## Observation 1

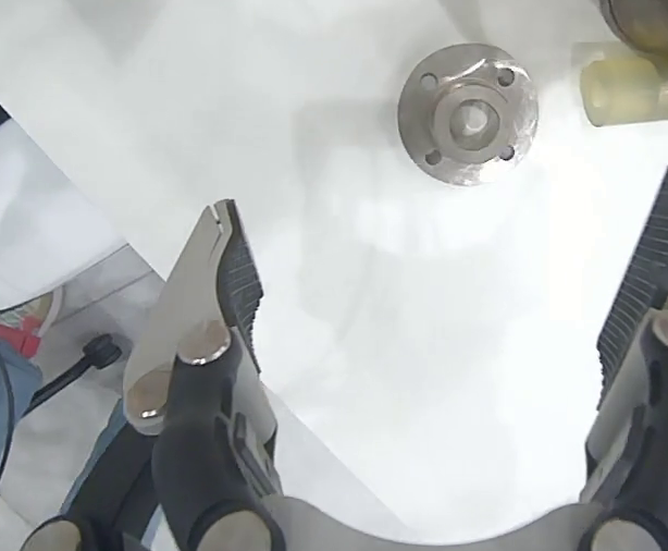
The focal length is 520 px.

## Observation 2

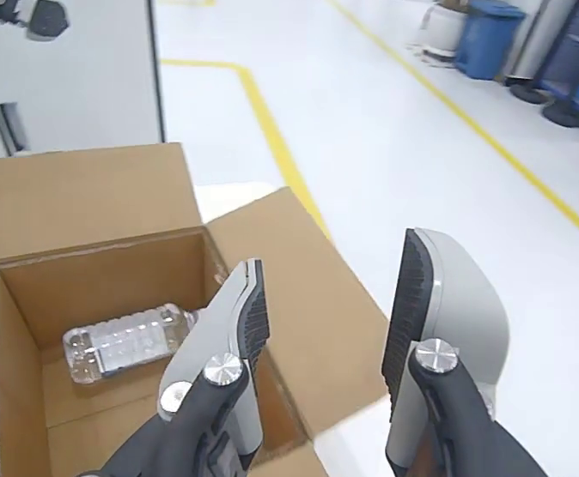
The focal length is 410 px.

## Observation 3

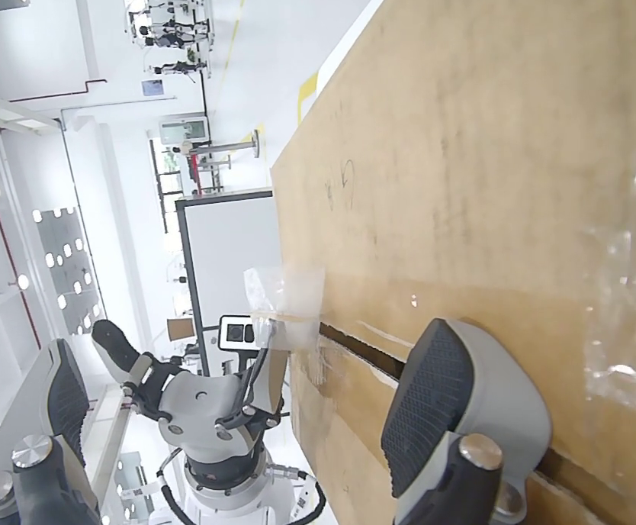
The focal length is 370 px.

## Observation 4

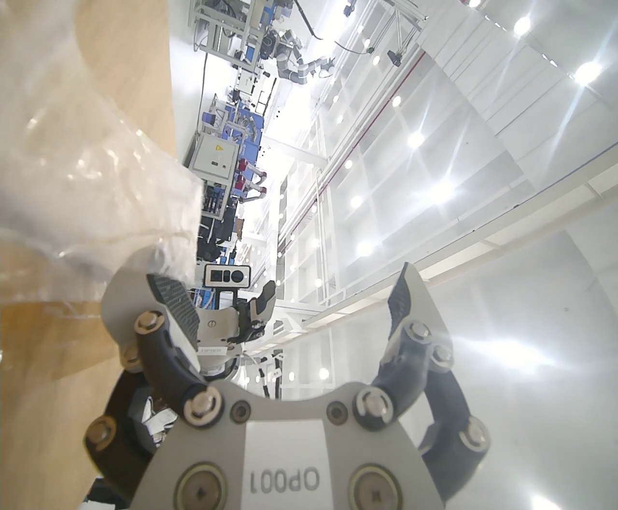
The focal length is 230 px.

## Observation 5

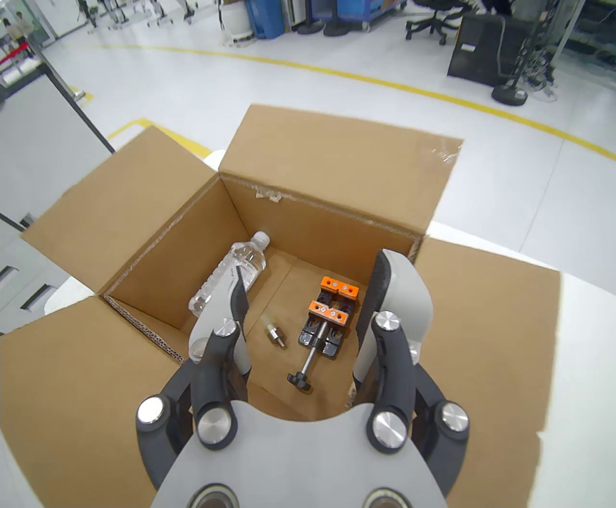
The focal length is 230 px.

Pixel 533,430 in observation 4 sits 2122 millimetres from the camera.
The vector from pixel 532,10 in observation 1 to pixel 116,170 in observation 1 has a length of 185 millimetres.
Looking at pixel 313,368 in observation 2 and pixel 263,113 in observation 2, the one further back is pixel 263,113 in observation 2.
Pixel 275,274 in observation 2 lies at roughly 452 millimetres from the camera.
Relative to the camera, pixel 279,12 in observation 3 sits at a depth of 2688 millimetres.
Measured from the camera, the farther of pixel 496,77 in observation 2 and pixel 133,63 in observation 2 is pixel 496,77 in observation 2.
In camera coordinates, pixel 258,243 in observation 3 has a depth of 1025 millimetres.
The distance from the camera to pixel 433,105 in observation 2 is 2706 millimetres.
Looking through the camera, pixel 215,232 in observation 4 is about 5229 millimetres away.
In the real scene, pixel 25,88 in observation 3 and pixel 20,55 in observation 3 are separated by 452 millimetres, point to point.
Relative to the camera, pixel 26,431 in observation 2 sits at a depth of 423 millimetres.
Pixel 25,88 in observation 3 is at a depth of 4992 millimetres.
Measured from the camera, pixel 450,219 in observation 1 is 238 millimetres away.
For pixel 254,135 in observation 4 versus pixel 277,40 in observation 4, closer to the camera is pixel 277,40 in observation 4.
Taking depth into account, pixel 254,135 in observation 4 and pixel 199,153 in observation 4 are 2218 millimetres apart.
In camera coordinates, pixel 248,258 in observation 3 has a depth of 1021 millimetres.
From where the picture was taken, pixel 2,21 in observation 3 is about 4674 millimetres away.
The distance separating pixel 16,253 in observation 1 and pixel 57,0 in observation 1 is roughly 401 millimetres.
